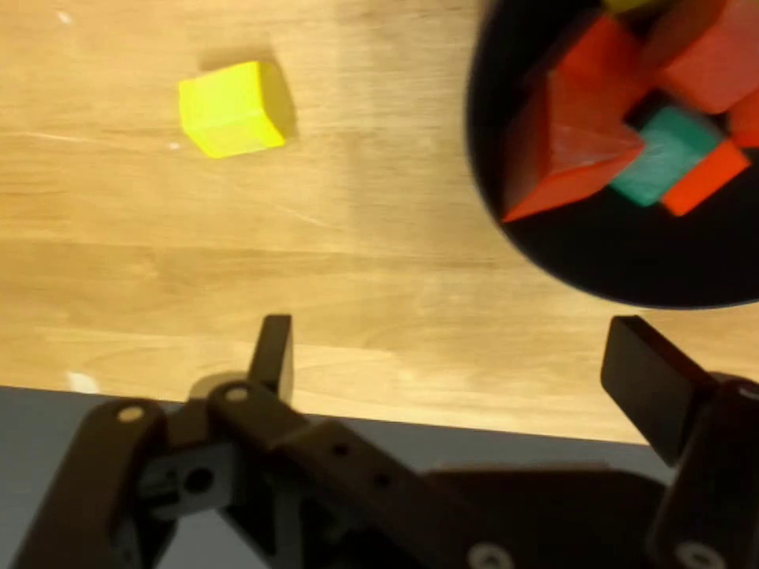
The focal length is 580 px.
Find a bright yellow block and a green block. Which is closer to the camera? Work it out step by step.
Bright yellow block: at (237, 111), depth ≈ 25.8 cm
Green block: at (680, 137), depth ≈ 21.9 cm
Comparison: 21.9 < 25.8
Closer: green block
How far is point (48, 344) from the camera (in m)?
0.44
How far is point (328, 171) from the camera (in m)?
0.31
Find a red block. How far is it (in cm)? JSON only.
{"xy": [718, 38], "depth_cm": 18.7}
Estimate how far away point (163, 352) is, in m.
0.42
